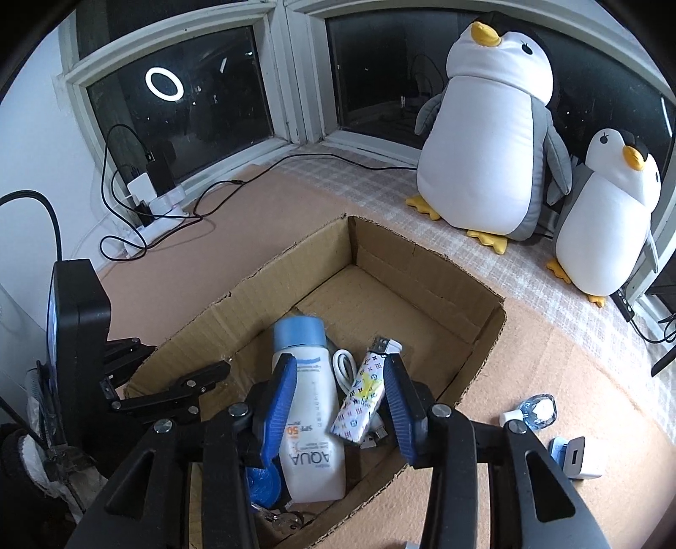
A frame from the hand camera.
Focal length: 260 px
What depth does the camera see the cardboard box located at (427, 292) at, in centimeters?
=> 22 cm
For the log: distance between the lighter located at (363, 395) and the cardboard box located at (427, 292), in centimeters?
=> 11 cm
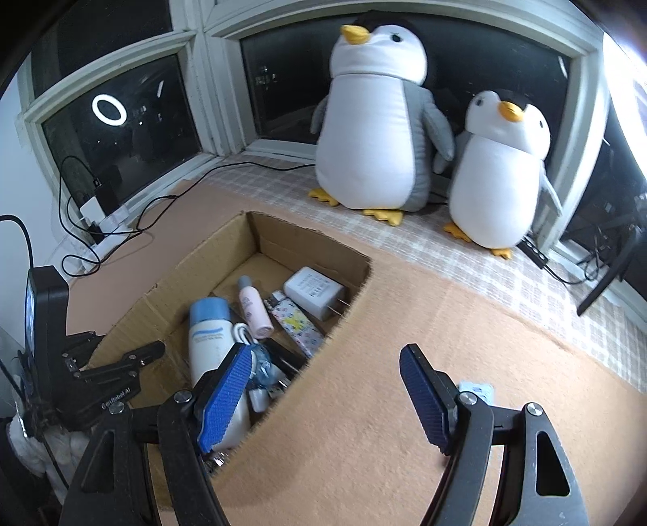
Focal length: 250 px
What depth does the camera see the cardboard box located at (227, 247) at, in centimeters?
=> 27 cm
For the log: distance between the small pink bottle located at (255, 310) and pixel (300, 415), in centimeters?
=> 10 cm
